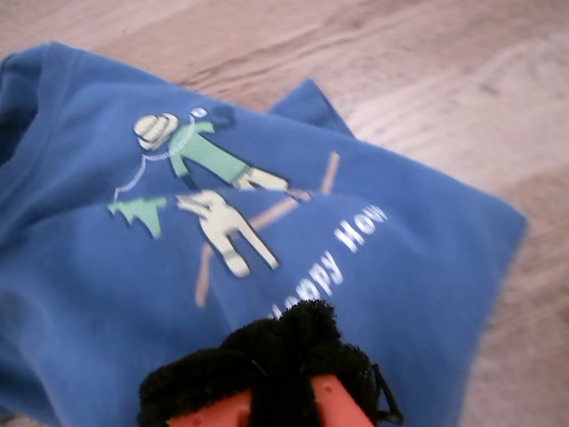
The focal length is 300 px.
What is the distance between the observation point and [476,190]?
6.12 inches

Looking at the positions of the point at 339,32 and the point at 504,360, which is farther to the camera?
the point at 339,32

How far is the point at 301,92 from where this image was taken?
0.20m

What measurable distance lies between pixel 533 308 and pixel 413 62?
15.1 cm

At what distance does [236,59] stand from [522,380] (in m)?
0.25

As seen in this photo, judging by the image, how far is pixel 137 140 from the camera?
18.6cm

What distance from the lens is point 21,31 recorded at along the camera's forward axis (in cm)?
29.8

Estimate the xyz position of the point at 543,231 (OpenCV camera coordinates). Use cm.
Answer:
(14.2, 1.0, 15.0)

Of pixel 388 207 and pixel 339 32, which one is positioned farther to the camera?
pixel 339 32

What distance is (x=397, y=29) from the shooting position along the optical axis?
0.20 metres

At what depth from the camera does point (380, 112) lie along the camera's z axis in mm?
187

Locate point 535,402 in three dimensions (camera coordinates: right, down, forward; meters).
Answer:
(0.126, 0.086, 0.132)

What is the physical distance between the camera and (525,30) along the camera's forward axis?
17.7 cm

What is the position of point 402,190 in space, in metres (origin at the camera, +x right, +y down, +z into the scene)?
(0.073, -0.011, 0.154)

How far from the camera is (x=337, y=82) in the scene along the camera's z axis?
0.20 m

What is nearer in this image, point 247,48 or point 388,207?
point 388,207

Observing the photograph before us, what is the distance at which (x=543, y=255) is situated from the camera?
0.483 ft

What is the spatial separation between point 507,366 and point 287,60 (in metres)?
0.22

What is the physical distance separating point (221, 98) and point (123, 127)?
71 mm

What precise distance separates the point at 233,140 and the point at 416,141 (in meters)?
0.11

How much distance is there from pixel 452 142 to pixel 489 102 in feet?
0.11
